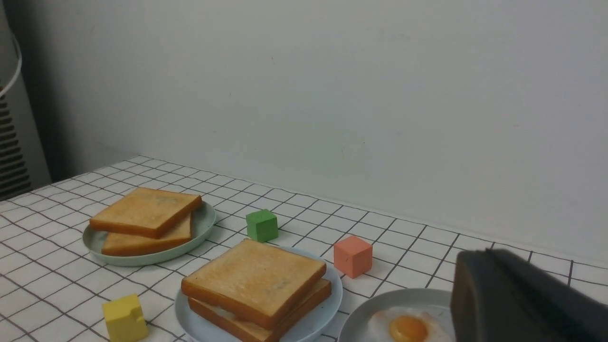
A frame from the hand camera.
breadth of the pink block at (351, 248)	0.049 metres
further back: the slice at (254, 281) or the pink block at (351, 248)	the pink block
